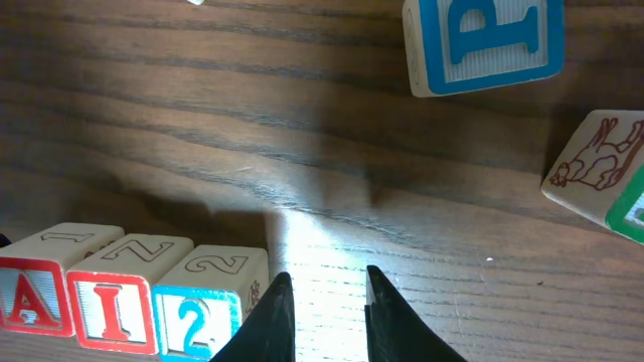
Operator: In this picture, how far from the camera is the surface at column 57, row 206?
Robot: I'd estimate 13.4 cm.
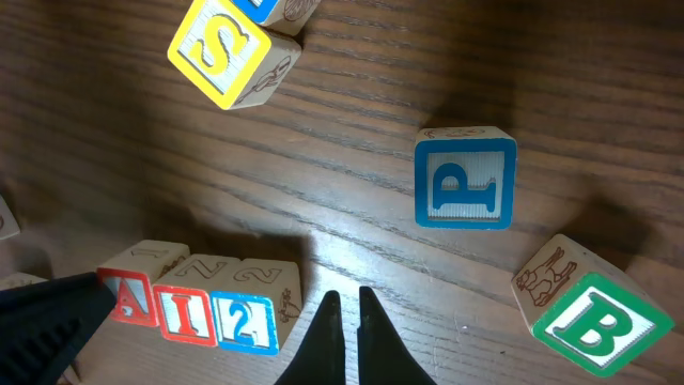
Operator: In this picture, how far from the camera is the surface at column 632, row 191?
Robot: I'd estimate 12.4 cm.
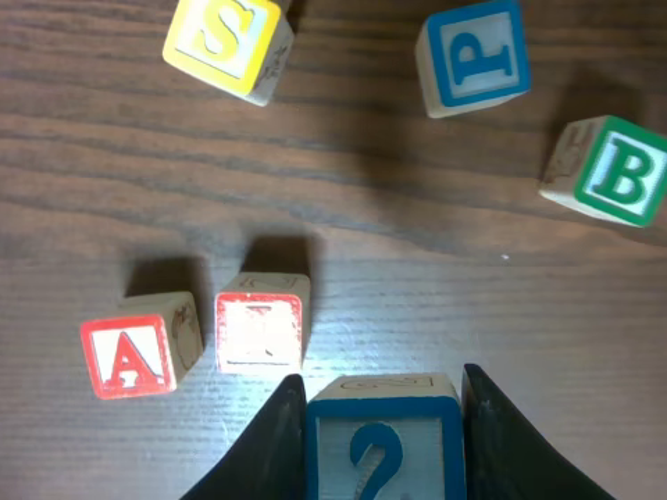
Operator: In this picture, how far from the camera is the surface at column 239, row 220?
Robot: I'd estimate 18.4 cm.
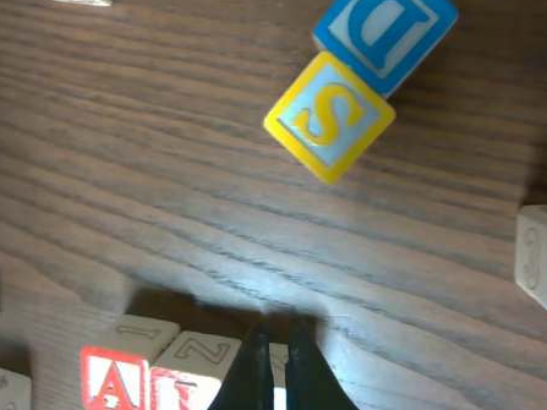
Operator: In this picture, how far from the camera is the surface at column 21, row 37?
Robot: I'd estimate 17.0 cm.
